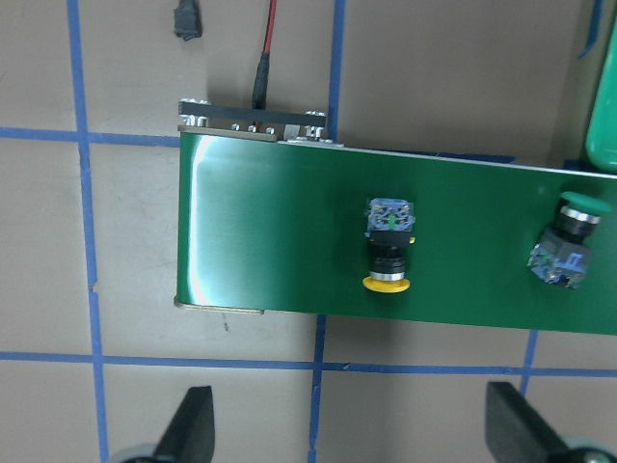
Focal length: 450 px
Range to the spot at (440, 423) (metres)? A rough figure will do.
0.53 m
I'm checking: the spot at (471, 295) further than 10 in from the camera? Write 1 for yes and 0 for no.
1
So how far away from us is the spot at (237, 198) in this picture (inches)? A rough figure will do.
15 in
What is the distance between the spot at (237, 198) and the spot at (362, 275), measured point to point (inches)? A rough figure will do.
5 in
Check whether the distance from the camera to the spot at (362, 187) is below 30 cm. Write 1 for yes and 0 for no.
0
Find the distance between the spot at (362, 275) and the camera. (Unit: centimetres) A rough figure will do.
40 cm
